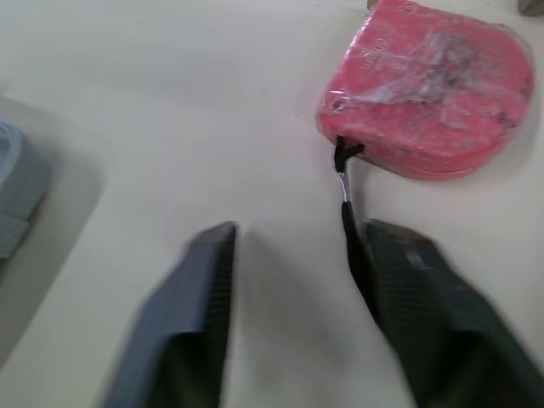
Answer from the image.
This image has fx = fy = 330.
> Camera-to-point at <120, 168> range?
Around 11.5 centimetres
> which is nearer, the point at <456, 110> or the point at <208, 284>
The point at <208, 284>
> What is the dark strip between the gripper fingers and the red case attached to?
The red case
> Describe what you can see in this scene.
A worn red case with a rounded end, which looks like a tape measure, lies near the top right with a dark strip attached to it. Part of a grey object shows at the left edge, and a small piece of something is cut off at the top right corner. Two blurry dark gripper fingers reach in from the bottom.
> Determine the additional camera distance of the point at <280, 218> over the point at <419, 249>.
Around 2.1 centimetres
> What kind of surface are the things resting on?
They are resting on a smooth, plain, off-white surface.
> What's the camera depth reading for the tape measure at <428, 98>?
Around 10.0 centimetres
